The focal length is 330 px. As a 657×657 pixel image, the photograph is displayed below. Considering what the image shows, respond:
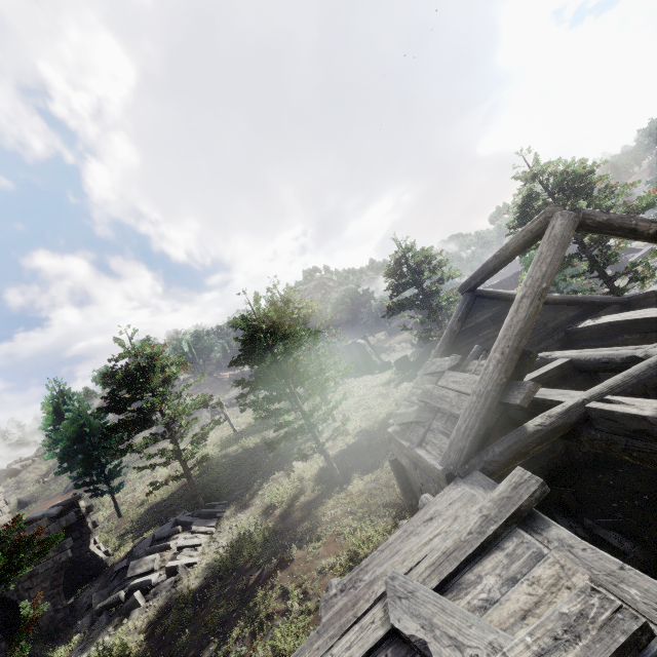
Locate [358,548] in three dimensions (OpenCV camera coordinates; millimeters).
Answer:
(943, 6860, 10234)

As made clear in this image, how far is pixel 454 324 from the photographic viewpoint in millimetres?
10430

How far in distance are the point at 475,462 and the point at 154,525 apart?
864 inches

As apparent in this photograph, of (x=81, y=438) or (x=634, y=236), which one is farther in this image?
(x=81, y=438)

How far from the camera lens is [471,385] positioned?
21.4 ft

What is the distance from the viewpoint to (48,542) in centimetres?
798

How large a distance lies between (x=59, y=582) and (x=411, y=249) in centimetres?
2702

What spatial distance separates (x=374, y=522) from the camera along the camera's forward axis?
11.7m

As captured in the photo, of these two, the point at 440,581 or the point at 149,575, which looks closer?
the point at 440,581

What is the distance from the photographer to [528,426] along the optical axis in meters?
5.39

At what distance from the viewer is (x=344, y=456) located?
18.0 metres

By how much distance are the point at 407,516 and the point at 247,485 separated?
38.7ft

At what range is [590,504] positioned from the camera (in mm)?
8758

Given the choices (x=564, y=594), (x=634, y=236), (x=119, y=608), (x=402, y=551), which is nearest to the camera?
(x=564, y=594)

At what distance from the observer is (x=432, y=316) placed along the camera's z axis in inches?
920

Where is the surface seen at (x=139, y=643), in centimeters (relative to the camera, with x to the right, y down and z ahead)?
(-650, 1079, 1127)

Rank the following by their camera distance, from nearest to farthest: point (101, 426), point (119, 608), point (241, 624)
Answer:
point (241, 624)
point (119, 608)
point (101, 426)

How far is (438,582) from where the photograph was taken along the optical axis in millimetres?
3443

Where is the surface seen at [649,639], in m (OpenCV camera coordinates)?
(2.02, 1.95, 2.06)

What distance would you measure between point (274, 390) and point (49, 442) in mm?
20820

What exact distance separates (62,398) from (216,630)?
32658mm

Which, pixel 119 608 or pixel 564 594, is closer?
pixel 564 594

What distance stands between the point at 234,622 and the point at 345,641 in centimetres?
890
